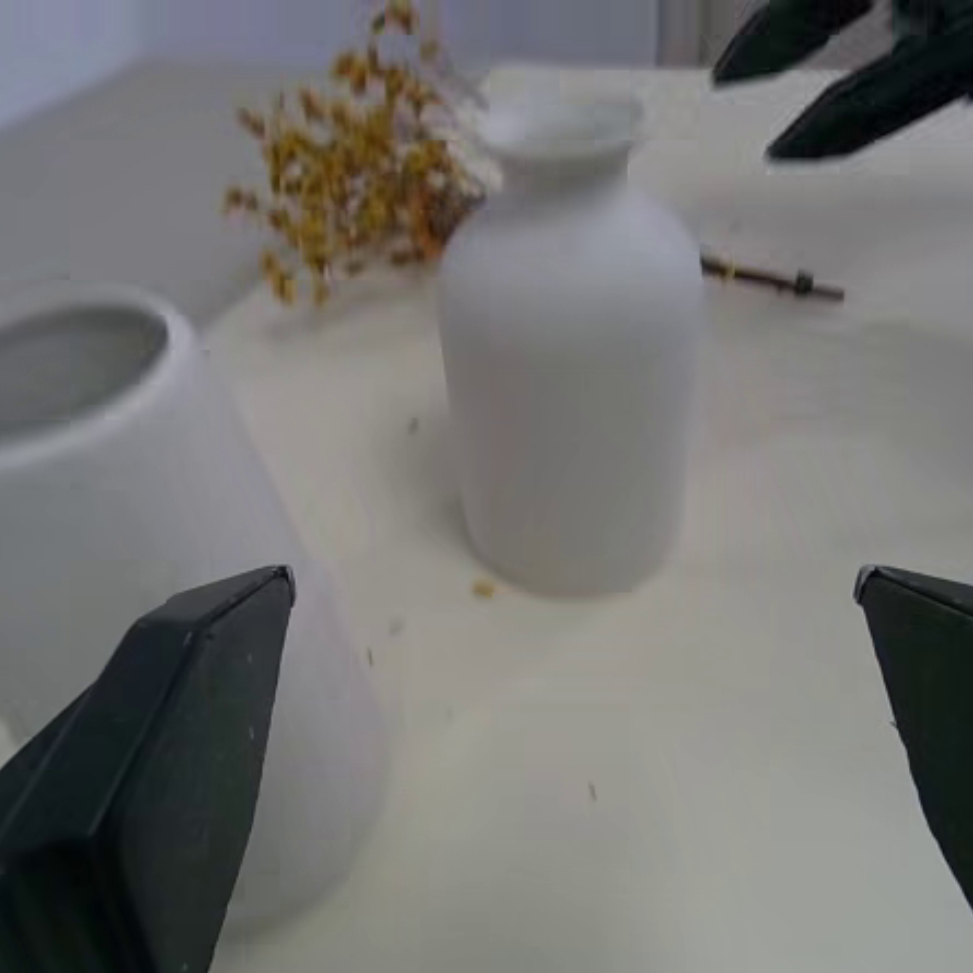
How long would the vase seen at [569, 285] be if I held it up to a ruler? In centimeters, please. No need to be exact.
approx. 13 centimeters

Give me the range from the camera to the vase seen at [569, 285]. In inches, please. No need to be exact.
approx. 8 inches

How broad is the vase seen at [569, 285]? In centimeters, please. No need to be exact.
approx. 7 centimeters

